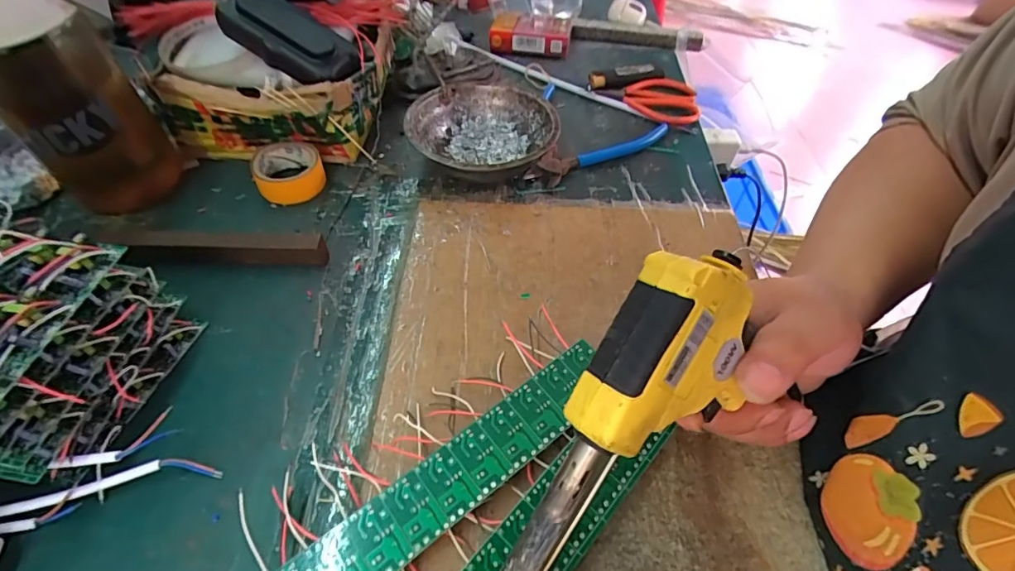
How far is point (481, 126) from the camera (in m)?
0.41
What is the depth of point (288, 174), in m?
0.40
